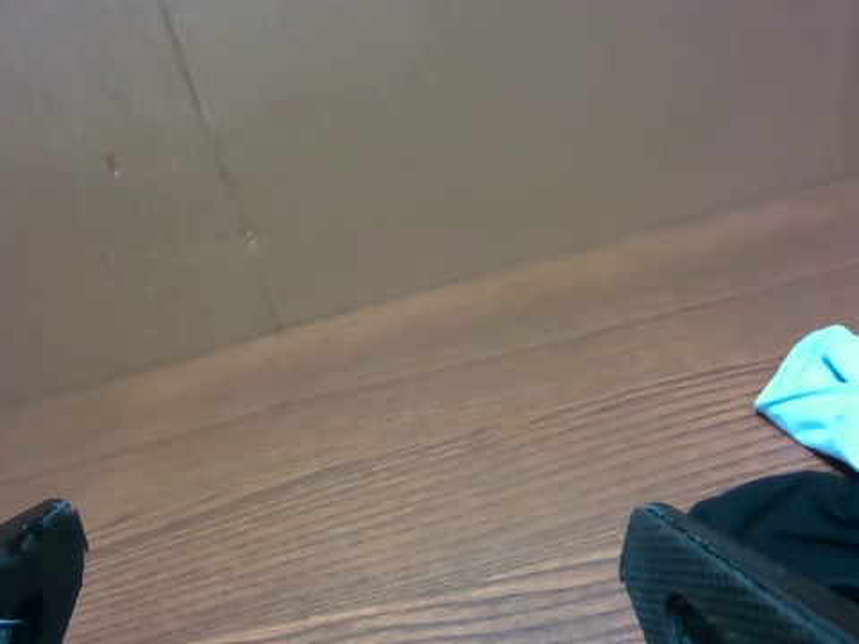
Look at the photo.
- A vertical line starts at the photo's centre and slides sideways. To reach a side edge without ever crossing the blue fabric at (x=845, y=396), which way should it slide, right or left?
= left
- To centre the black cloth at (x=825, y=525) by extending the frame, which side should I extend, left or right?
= right
